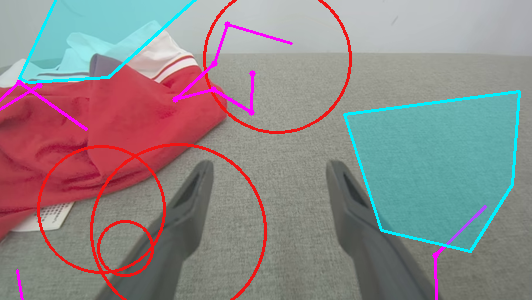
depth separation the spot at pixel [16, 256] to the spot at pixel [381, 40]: 375 millimetres.
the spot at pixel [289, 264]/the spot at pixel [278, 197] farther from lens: The spot at pixel [278, 197].
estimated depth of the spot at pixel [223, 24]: 478 millimetres.
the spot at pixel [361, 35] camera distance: 514 millimetres.
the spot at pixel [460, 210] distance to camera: 177 millimetres.
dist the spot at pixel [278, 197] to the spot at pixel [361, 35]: 444 millimetres.
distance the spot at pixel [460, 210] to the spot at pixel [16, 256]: 256 millimetres.
